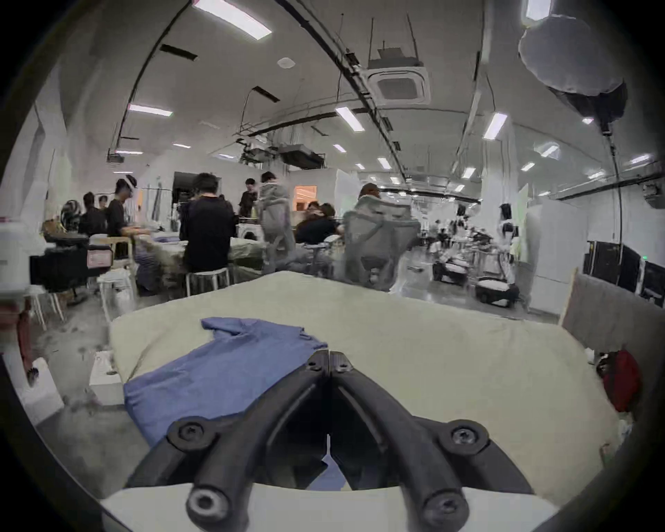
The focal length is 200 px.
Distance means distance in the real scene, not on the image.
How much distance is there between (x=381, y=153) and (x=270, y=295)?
7.520 meters

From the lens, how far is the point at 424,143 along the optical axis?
590.9cm

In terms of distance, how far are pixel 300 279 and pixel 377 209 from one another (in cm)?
64.4

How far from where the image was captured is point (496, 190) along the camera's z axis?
4024 millimetres

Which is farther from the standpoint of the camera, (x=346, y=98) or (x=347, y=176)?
(x=347, y=176)

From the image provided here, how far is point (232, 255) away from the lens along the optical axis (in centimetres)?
185.2

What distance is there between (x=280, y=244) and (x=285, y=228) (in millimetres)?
159

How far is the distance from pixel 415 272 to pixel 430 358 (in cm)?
384.4

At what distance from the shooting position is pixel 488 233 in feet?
7.232

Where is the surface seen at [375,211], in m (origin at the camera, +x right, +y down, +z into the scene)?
(0.256, -0.328, 1.125)

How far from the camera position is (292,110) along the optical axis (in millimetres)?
5098

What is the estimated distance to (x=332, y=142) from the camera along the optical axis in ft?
22.927

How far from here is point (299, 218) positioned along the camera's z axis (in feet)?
7.796

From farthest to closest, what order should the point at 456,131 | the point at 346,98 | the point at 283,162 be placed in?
1. the point at 283,162
2. the point at 456,131
3. the point at 346,98

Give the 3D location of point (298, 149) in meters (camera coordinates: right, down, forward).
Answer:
(-1.140, -3.866, 5.727)

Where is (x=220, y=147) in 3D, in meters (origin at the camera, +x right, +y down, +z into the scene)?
(-4.040, -4.275, 5.493)

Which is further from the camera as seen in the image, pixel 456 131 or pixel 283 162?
pixel 283 162

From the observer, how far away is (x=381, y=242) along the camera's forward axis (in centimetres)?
120.3

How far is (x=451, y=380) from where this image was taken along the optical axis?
0.415m

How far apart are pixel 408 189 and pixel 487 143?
3.731 metres

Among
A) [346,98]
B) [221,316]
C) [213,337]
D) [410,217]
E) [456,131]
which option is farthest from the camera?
[456,131]

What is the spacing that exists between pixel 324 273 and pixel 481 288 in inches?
92.14
